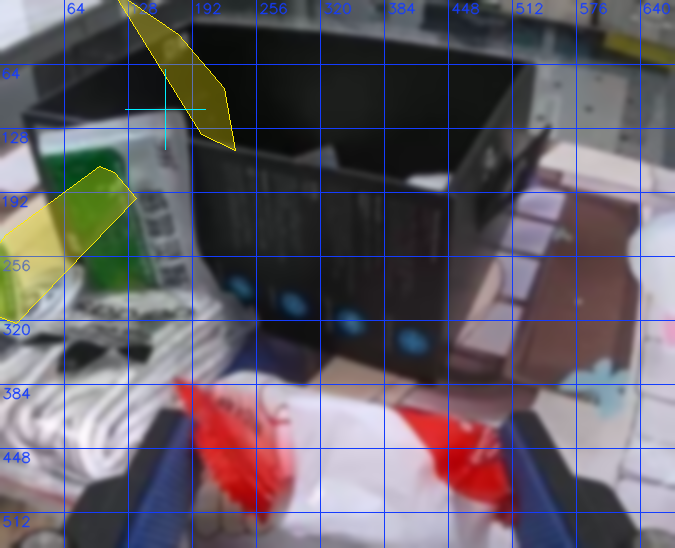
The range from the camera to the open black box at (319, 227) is 19.0cm.
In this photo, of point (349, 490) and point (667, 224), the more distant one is point (667, 224).
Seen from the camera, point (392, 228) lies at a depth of 17.8cm.
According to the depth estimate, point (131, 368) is 16.1cm from the camera.
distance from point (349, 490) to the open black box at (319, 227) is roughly 9.6cm
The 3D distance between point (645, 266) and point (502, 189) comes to 8.8cm.
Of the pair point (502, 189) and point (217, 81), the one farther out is point (217, 81).
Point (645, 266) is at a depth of 25.5cm.
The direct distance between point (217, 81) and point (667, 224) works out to 24.1cm.
